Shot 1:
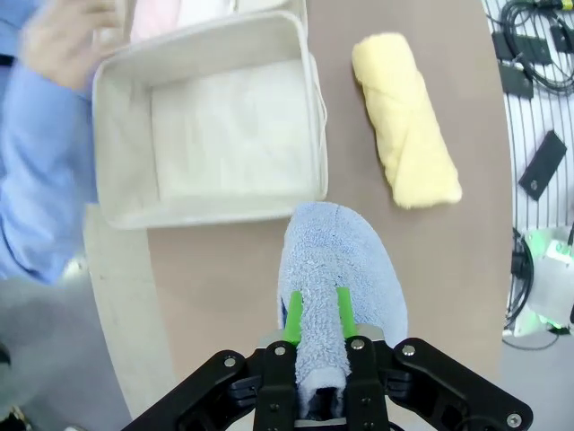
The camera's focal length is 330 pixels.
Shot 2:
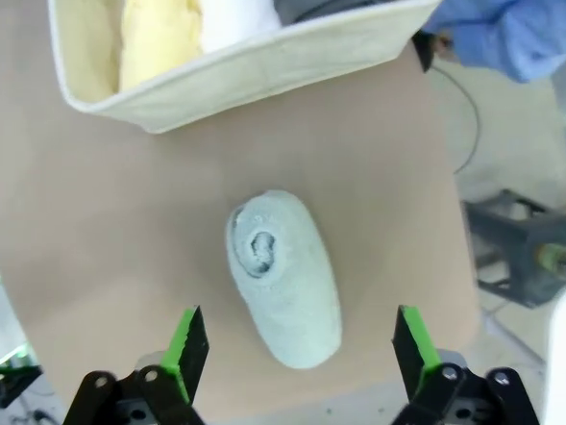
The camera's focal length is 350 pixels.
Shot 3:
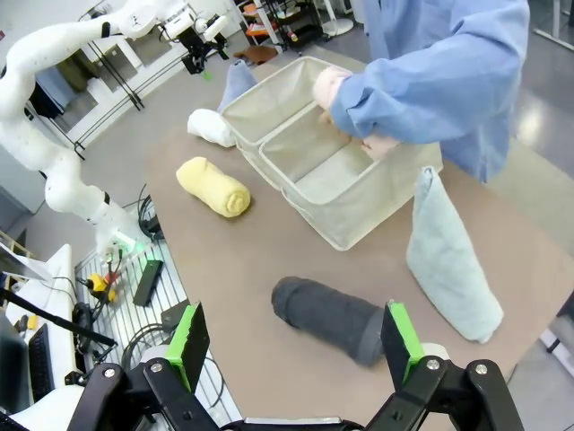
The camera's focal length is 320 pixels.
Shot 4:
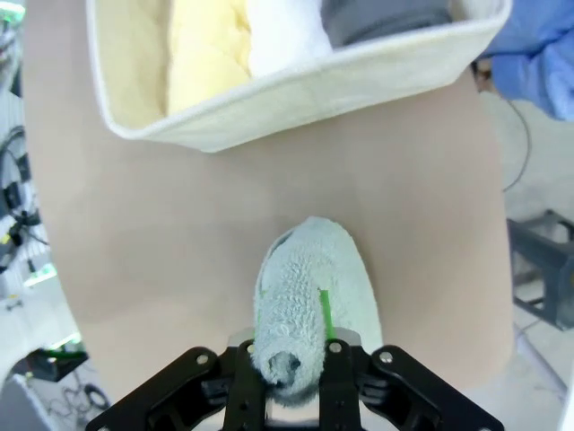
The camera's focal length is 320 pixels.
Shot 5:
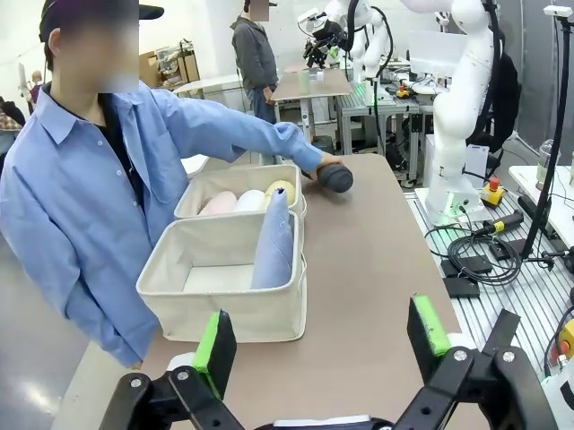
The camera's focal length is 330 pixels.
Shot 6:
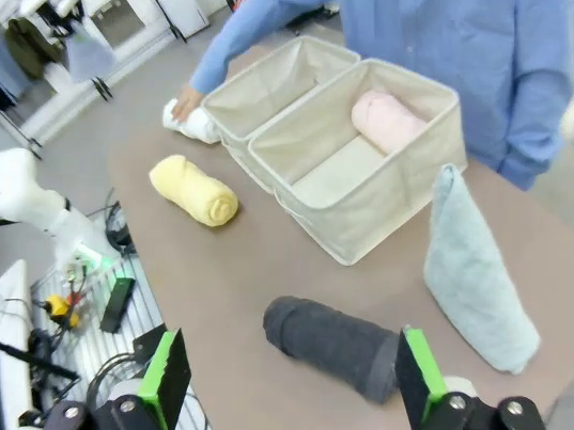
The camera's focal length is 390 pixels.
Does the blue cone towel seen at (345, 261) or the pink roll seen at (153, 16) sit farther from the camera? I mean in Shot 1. The pink roll.
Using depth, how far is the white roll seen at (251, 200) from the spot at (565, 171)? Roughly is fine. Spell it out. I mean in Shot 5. One hundred thirty-six centimetres.
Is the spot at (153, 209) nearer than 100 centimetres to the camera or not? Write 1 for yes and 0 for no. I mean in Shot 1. 1
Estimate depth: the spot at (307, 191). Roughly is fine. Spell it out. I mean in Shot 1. Forty-six centimetres.
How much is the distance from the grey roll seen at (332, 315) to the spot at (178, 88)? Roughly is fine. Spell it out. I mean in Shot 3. Three hundred eighty-two centimetres.
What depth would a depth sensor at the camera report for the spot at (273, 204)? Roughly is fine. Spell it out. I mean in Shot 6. Seventy-two centimetres.
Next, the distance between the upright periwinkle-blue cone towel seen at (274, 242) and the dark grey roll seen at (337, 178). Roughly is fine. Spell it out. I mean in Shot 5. Thirty-seven centimetres.
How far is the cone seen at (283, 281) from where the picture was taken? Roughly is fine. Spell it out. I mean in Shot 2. Twenty-eight centimetres.
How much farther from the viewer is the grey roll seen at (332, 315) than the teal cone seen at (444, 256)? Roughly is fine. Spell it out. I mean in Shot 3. Six centimetres.
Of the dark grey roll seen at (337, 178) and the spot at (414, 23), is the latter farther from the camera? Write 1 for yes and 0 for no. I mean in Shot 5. 1
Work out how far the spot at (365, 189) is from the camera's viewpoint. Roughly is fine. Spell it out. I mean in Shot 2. Thirty-four centimetres.
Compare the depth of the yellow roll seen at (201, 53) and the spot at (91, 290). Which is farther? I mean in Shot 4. The spot at (91, 290).
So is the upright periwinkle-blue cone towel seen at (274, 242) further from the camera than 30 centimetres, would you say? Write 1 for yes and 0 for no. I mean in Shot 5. 1
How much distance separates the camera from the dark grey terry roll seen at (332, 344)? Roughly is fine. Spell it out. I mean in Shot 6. Forty-five centimetres.
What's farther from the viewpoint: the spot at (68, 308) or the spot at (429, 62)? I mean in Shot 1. The spot at (68, 308).
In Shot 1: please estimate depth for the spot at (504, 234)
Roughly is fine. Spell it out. Forty-three centimetres.
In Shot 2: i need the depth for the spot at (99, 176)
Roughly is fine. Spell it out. Thirty-five centimetres.
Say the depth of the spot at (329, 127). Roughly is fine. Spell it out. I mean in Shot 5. Three hundred sixty-four centimetres.
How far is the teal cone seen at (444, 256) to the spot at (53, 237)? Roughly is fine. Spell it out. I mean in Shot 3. Three hundred sixty-nine centimetres.
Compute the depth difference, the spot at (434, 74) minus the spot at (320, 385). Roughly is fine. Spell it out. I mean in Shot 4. Fourteen centimetres.
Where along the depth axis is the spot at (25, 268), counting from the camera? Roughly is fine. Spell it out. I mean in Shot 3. Seventy-eight centimetres.
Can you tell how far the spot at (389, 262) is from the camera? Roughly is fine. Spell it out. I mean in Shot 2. Thirty-five centimetres.
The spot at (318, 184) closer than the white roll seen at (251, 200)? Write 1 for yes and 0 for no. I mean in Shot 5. 0
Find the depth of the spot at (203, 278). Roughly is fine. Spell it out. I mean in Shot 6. Sixty-seven centimetres.
